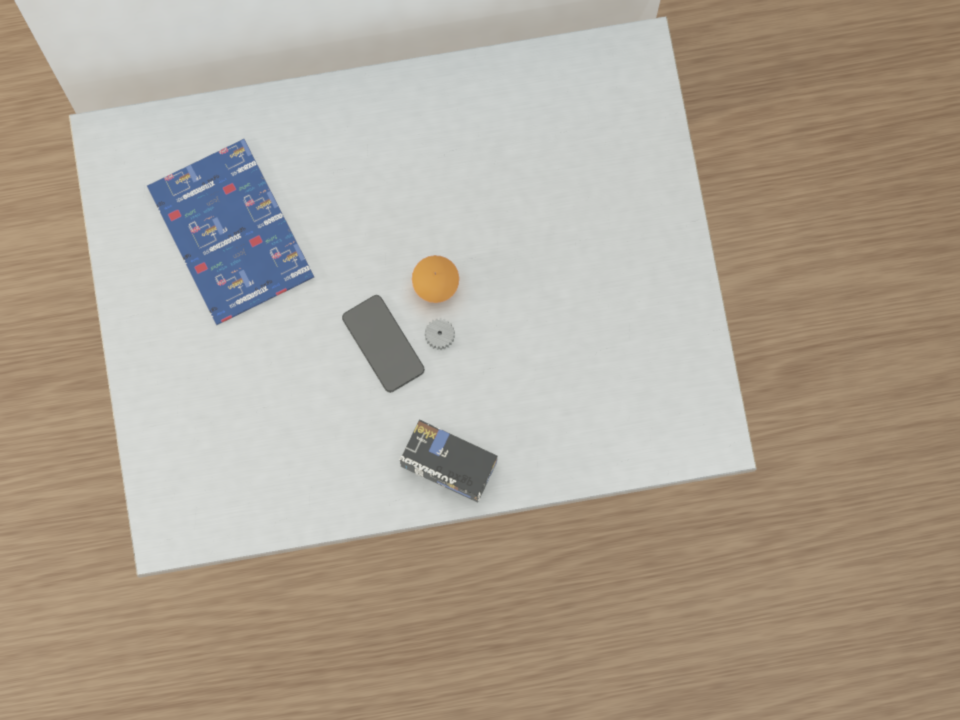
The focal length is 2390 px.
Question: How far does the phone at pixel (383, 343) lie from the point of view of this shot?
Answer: 3.67 meters

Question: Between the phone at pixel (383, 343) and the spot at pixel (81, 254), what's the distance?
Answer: 1.18 meters

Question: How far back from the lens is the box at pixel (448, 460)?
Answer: 3.57 meters

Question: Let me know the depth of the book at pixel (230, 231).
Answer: 3.70 meters

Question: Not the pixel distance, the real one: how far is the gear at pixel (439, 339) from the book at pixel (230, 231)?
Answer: 0.37 meters

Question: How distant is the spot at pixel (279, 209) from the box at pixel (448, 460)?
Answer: 0.48 meters

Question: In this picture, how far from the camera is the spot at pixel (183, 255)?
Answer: 3.69 meters

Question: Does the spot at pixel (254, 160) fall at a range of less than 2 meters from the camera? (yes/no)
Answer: no

